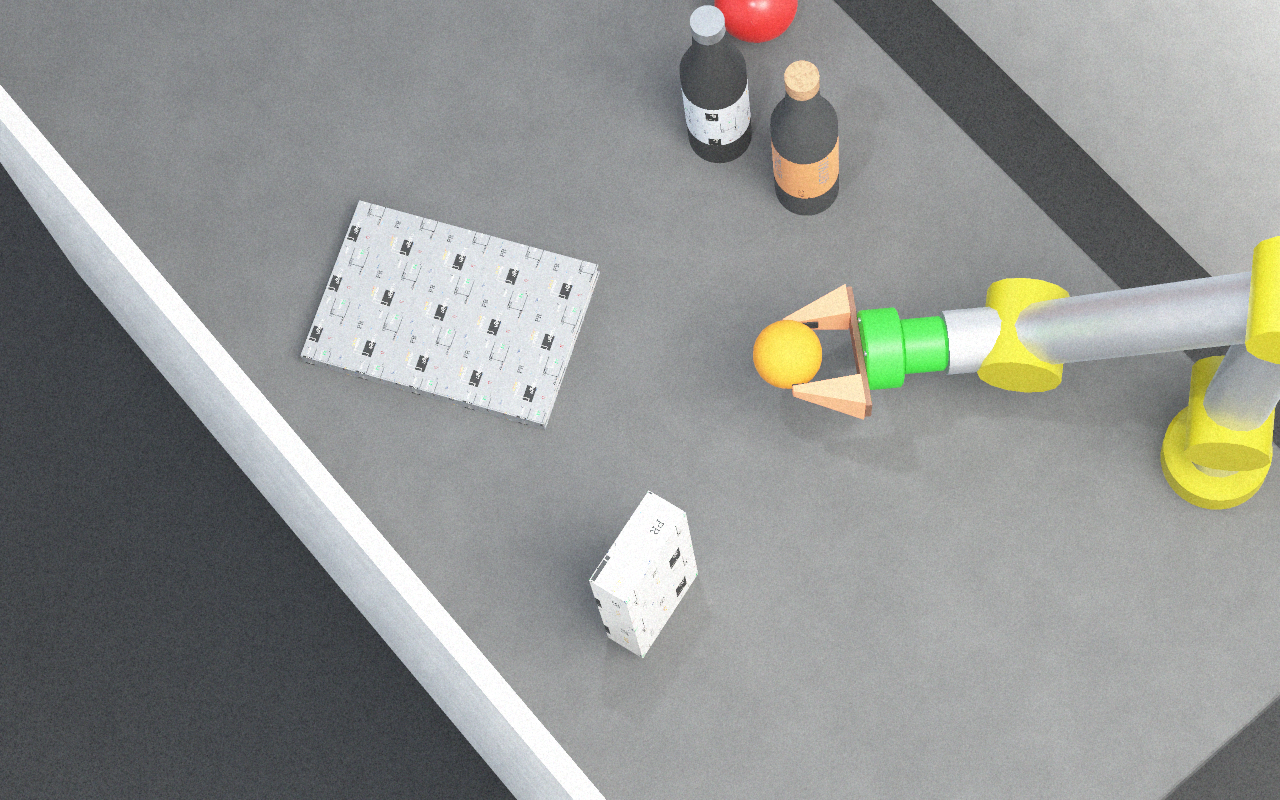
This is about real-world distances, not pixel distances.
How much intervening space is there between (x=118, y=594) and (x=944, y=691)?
126.7 cm

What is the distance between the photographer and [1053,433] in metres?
2.52

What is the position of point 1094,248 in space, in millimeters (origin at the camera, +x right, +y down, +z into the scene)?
(552, -184, 3400)

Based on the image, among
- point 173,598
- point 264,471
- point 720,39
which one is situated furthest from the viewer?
point 173,598

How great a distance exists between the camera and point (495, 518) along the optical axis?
8.292ft

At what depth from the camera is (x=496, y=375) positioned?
2.56 metres

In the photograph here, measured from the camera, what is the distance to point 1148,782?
7.883ft

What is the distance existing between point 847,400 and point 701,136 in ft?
1.10

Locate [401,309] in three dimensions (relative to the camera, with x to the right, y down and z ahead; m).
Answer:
(-0.220, -0.084, 2.584)

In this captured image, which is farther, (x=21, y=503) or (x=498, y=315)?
(x=21, y=503)

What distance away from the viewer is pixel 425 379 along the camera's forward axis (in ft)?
8.39

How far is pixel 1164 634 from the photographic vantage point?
2.44 metres

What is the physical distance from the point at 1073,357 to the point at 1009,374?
0.08m

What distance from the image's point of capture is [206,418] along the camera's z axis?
3234 mm

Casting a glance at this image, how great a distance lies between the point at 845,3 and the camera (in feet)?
11.60

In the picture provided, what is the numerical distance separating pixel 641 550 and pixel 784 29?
58.8cm

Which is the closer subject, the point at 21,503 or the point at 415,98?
the point at 415,98

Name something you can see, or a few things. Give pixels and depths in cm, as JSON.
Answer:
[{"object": "bottle", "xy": [715, 90], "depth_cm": 249.1}, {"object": "book", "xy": [451, 314], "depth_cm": 257.8}]
